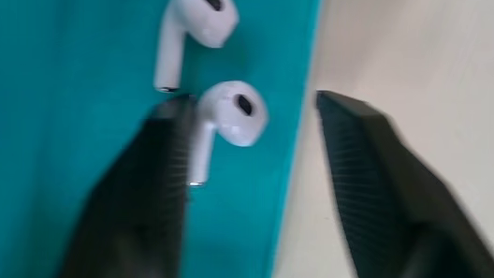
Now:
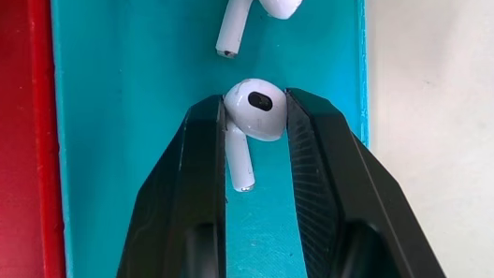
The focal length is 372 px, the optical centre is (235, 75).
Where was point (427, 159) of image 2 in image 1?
hidden
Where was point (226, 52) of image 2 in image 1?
out of view
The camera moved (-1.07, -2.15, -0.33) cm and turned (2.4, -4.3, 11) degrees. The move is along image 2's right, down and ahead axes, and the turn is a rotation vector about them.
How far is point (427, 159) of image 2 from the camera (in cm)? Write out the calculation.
Match in image 1: hidden, so can't triangulate
Estimated depth ≈ 13.0 cm
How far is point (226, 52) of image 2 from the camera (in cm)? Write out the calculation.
Match in image 1: out of view, so can't triangulate
Estimated depth ≈ 11.5 cm
